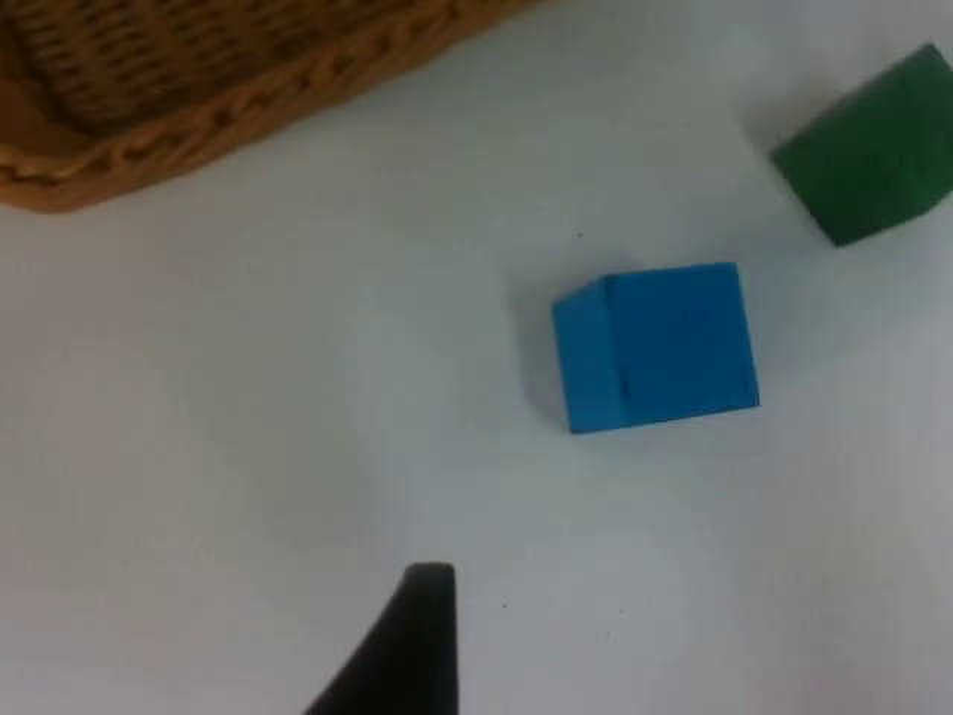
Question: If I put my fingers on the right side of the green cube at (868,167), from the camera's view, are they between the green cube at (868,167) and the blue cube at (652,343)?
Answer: No.

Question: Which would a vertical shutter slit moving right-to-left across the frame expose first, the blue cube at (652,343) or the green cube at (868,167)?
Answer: The green cube.

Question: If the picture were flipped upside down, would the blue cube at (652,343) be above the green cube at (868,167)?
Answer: Yes.

